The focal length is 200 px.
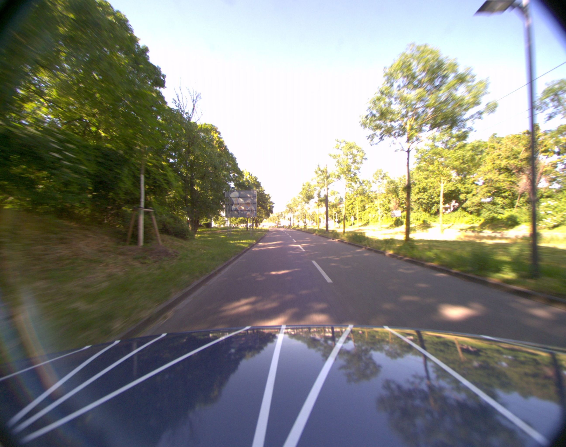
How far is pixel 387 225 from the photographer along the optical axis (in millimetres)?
45853

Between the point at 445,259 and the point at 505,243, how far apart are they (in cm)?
908

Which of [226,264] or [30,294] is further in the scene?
[226,264]

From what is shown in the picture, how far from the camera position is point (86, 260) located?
4656 millimetres

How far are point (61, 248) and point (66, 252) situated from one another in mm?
178

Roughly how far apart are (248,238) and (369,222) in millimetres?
48067

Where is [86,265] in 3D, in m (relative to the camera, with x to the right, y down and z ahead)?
(-4.42, 0.90, 4.45)

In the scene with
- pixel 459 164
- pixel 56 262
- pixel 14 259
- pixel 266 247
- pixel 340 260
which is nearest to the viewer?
pixel 14 259

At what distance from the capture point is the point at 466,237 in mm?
14705

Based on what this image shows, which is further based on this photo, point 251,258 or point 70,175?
point 251,258

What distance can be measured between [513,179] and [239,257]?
30.7 meters

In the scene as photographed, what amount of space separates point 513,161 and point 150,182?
32.9m

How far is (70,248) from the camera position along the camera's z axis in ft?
15.6

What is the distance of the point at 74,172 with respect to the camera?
4703 millimetres

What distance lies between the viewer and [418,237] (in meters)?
17.0

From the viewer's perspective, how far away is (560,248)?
9573 mm

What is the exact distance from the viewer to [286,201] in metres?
64.1

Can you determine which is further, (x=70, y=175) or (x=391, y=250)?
(x=391, y=250)

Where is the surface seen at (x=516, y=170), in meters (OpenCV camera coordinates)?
(25.56, -6.02, 21.82)

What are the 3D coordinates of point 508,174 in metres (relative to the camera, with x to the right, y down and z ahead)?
(29.27, -6.67, 25.97)

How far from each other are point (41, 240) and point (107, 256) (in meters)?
1.30

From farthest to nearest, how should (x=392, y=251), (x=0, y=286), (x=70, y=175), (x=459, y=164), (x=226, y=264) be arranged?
(x=459, y=164) → (x=392, y=251) → (x=226, y=264) → (x=70, y=175) → (x=0, y=286)

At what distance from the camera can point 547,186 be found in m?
22.0
